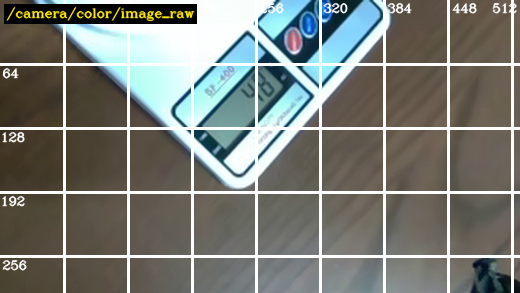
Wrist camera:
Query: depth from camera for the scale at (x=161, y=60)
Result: About 30.3 centimetres
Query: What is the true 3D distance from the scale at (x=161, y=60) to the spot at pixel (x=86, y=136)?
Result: About 6.3 centimetres
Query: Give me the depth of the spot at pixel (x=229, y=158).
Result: About 30.7 centimetres
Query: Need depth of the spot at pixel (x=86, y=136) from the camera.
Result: About 31.0 centimetres
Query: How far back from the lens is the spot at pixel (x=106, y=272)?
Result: About 29.9 centimetres
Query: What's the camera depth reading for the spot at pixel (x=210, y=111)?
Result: About 30.7 centimetres
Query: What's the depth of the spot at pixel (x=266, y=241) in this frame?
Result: About 32.1 centimetres
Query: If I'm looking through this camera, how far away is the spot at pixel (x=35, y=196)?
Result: About 29.9 centimetres
